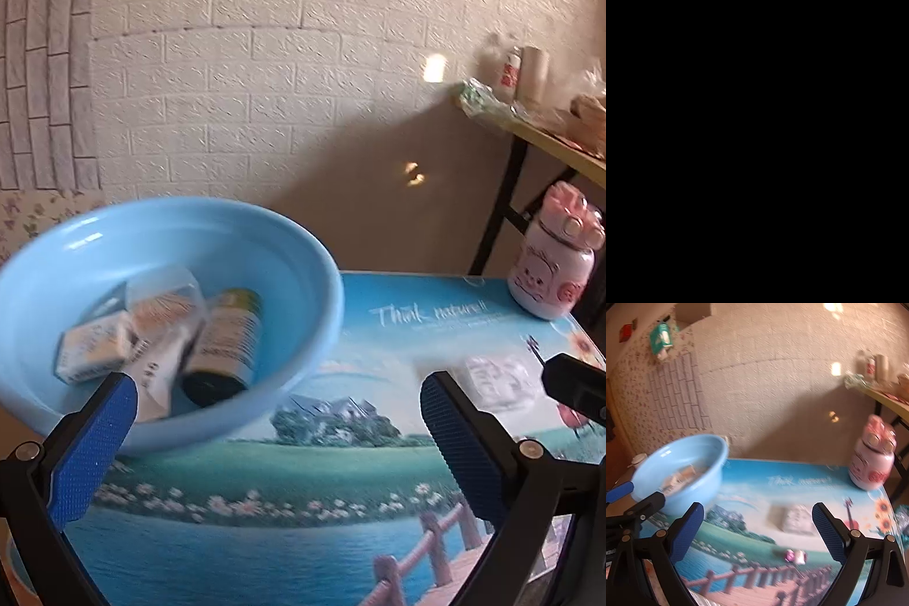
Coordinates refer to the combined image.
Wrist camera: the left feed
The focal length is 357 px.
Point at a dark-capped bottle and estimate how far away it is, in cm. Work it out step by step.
Position in the image: (224, 350)
Opposite edges: (197, 338), (252, 359)
Size in pixels = sqrt((252 - 197)^2 + (359 - 338)^2) = 59 px
Physical size ≈ 4.2 cm
Depth = focal length * physical size / size in pixels = 357 * 4.2 / 59 = 25.4 cm
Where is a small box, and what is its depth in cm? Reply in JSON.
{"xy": [94, 347], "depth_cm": 24.1}
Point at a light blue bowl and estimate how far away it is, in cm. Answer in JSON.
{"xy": [59, 286], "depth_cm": 26.5}
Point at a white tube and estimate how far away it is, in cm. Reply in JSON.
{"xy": [164, 344], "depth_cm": 24.1}
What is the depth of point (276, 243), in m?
0.29
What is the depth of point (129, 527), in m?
0.16
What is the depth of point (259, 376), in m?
0.26
